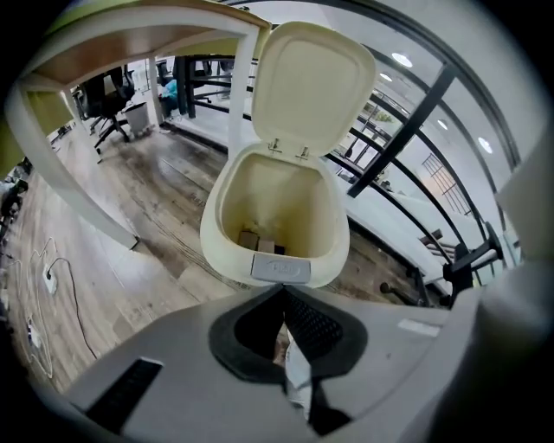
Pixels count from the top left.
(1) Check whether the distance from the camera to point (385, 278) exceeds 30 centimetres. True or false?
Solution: true
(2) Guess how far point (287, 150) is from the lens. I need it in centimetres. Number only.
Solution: 26.6
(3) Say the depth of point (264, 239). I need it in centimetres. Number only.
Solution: 51.9
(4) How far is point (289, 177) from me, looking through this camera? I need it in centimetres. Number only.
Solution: 32.5
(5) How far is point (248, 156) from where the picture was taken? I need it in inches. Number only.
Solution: 9.8
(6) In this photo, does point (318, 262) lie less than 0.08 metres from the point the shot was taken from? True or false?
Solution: false
